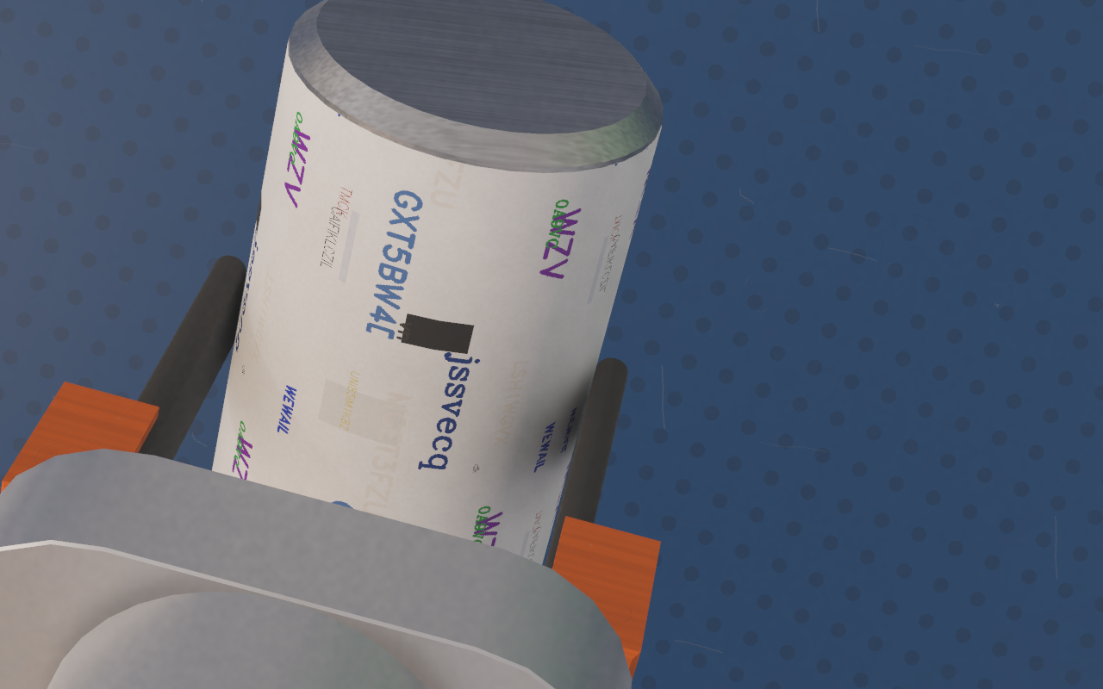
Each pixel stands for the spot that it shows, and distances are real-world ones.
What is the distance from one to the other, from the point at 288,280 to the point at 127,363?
3.126 feet

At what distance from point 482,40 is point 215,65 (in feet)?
3.082

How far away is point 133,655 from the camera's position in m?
0.311

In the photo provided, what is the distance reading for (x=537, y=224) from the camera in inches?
15.40

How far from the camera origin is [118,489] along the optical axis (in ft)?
1.100

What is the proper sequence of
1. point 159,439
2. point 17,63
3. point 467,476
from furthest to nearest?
point 17,63
point 467,476
point 159,439

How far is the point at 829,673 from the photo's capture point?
1.351 m

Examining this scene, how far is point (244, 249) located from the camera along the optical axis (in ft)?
4.382

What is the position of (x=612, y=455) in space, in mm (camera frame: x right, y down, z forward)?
(34, 63, 1343)

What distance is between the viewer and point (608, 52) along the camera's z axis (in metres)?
0.419

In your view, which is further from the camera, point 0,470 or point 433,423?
point 0,470

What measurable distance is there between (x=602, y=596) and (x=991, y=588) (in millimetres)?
1015

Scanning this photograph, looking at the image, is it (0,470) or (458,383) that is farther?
(0,470)

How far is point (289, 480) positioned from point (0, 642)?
9.5 cm

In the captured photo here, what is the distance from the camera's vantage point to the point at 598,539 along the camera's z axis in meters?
0.380

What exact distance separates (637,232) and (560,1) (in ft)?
0.447

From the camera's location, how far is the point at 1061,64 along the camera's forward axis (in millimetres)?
1328

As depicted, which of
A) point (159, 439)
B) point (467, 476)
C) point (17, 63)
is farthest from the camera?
point (17, 63)

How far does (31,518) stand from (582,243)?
112 millimetres

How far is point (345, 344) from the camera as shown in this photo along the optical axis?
404mm

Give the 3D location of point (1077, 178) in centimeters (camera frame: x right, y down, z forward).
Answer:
(29.6, -9.3, 133.2)

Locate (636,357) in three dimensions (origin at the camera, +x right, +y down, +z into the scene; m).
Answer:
(0.048, 0.008, 1.339)

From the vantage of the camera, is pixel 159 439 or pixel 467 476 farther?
pixel 467 476
